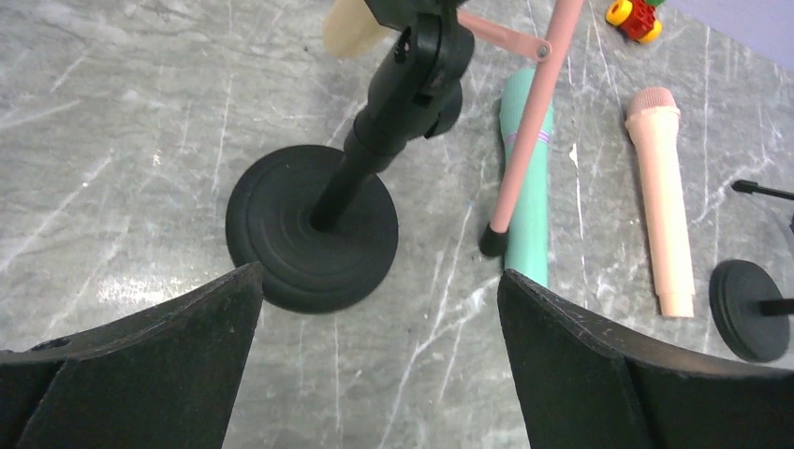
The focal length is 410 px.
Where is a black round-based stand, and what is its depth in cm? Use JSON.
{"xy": [326, 266], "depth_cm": 25.8}
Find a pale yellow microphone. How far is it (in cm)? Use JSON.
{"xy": [654, 114], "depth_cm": 40.3}
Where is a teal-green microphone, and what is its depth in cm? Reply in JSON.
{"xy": [527, 240], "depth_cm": 30.9}
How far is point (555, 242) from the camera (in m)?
0.36
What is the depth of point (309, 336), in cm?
25.9
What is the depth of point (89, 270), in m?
0.22
